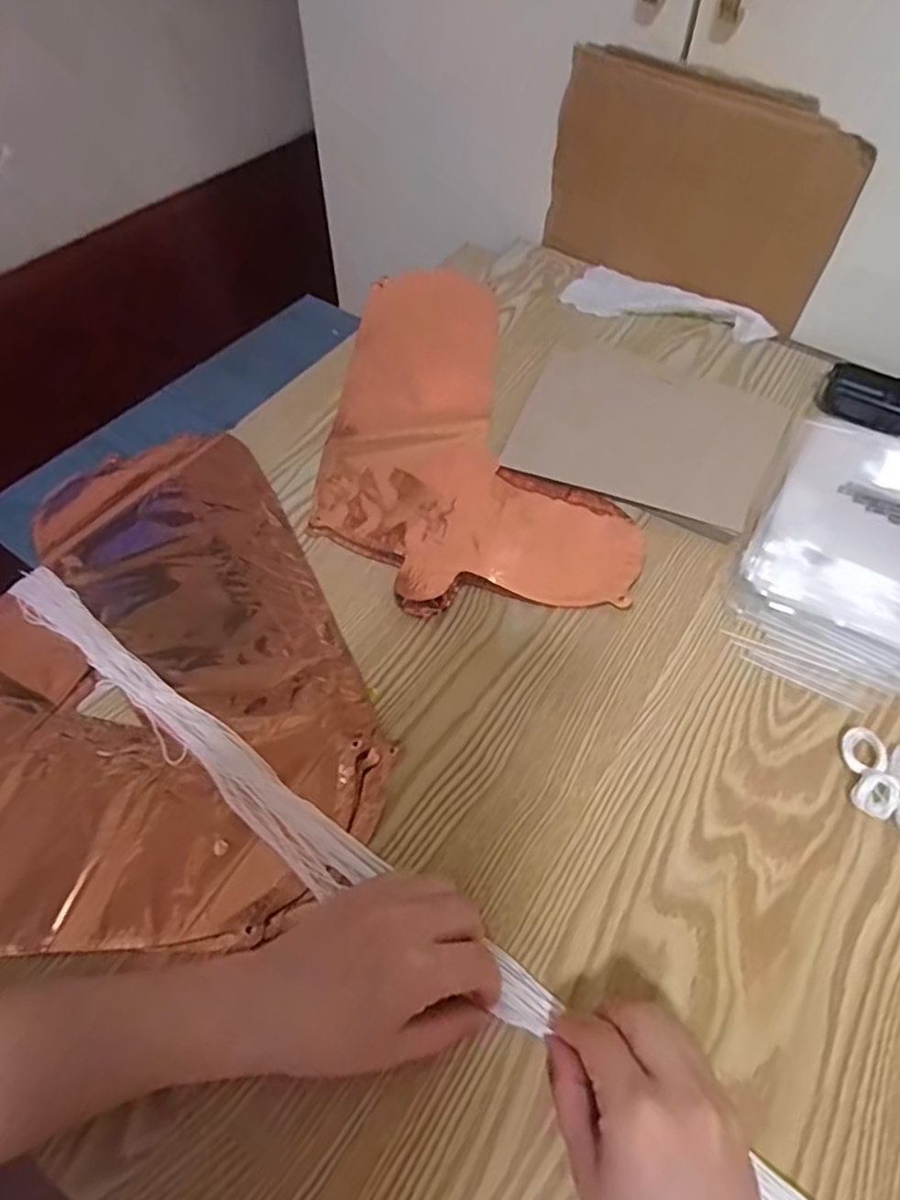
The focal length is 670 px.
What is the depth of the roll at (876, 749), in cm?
40.1
